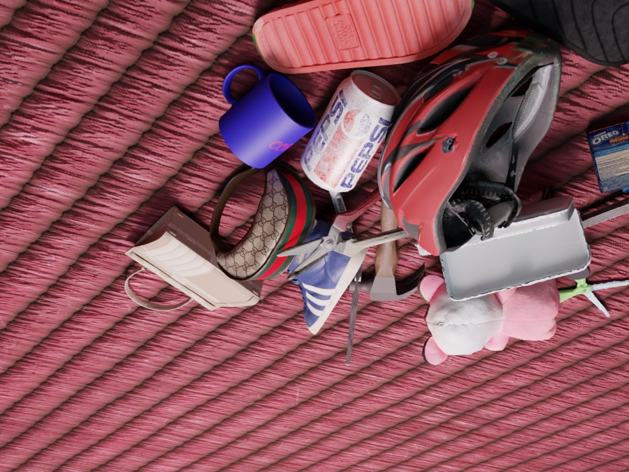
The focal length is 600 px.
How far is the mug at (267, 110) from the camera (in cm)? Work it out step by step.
Edge pixels: (228, 74), (288, 149)
Real size across the line of sight: about 11.4 cm
Size in the image = sqrt((288 - 228)^2 + (149 - 74)^2) = 96 px
Depth = focal length * real size / size in the image = 600 * 11.4 / 96 = 71.2 cm
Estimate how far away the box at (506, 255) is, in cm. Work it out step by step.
Edge pixels: (441, 267), (583, 229)
Real size across the line of sight: about 19.8 cm
Size in the image = sqrt((583 - 441)^2 + (267 - 229)^2) = 147 px
Depth = focal length * real size / size in the image = 600 * 19.8 / 147 = 80.8 cm
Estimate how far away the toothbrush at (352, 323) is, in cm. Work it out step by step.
Edge pixels: (359, 268), (346, 365)
Real size across the line of sight: about 13.4 cm
Size in the image = sqrt((359 - 346)^2 + (365 - 268)^2) = 98 px
Depth = focal length * real size / size in the image = 600 * 13.4 / 98 = 82.0 cm
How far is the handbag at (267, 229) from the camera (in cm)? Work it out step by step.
Edge pixels: (273, 163), (273, 278)
Real size across the line of sight: about 14.9 cm
Size in the image = 278 - 163 = 115 px
Depth = focal length * real size / size in the image = 600 * 14.9 / 115 = 77.7 cm
